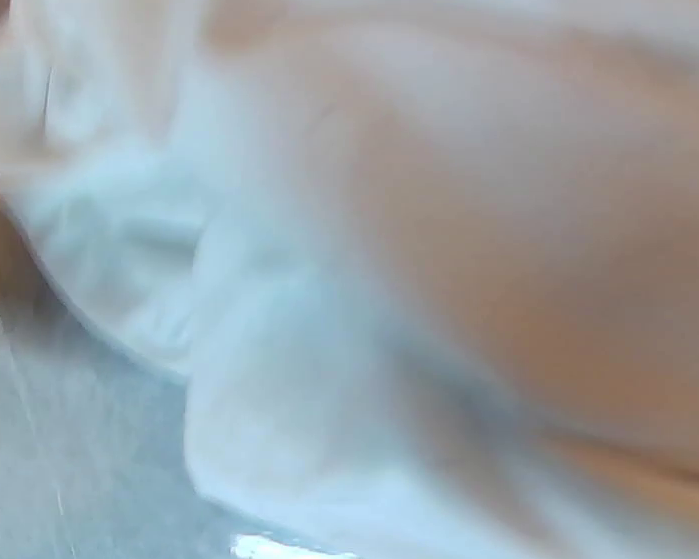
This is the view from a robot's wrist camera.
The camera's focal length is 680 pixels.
Can you tell me which is farther away, the point at (12, 316) or the point at (186, 552)?
the point at (12, 316)
Can you tell me which is farther away, the point at (19, 466) or the point at (155, 330)?
the point at (19, 466)
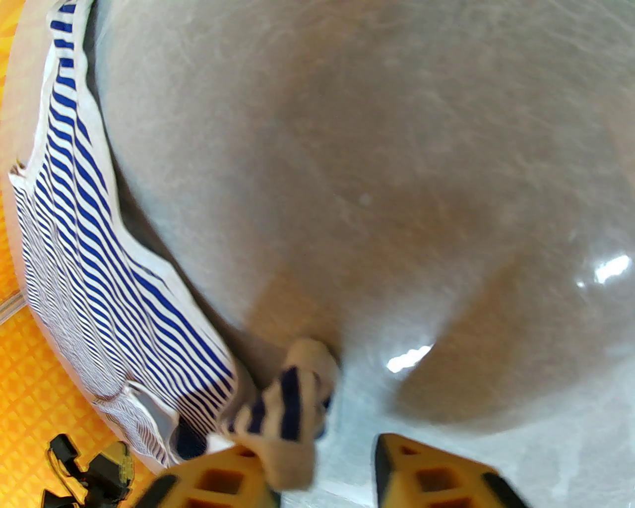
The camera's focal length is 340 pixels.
Can you tell me which is farther away, the point at (58, 312) or the point at (436, 339)?
the point at (58, 312)
Can you tell me which is farther away, the point at (292, 402) or the point at (137, 455)?
the point at (137, 455)
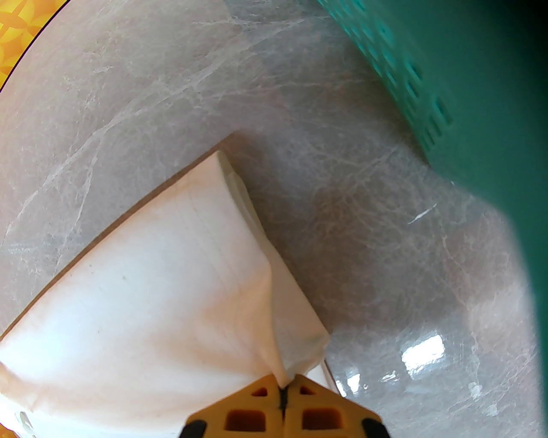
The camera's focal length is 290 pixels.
Can you tell me which is farther away, the point at (107, 217) or the point at (401, 363)?
the point at (107, 217)
